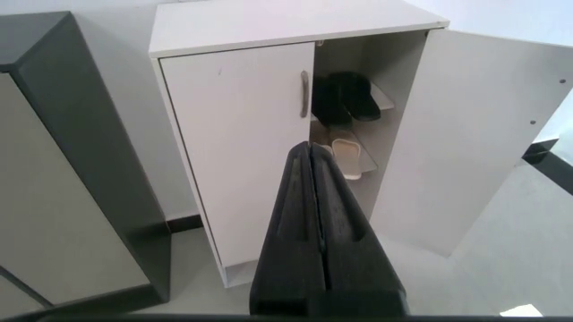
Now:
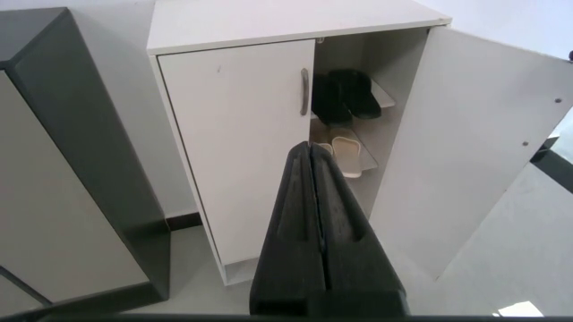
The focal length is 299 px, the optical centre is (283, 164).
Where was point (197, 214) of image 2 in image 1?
[198, 216]
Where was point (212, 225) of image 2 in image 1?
[213, 227]
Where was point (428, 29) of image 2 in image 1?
[426, 31]
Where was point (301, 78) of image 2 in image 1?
[301, 80]
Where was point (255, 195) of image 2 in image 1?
[256, 197]
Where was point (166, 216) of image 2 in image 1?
[166, 218]
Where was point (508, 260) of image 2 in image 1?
[509, 262]
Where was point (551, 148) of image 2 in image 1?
[551, 150]
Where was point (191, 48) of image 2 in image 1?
[192, 51]
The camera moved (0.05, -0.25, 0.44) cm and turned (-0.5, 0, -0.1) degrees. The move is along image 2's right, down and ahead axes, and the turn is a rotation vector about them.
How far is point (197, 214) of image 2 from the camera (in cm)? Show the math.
In image 1: (198, 216)
Lens distortion: small
Corrected for the turn = (198, 216) rotated by (0.5, 0, 0.1) degrees = (198, 213)
Parallax in x = 198 - 197 = 1 px, too small to triangulate
Depth ~ 115.3 cm
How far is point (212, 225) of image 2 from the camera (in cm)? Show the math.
In image 1: (213, 227)
Lens distortion: small
Corrected for the turn = (213, 227) rotated by (0.5, 0, 0.1) degrees = (213, 224)
Parallax in x = 213 - 212 = 1 px, too small to triangulate
Depth ~ 75.3 cm
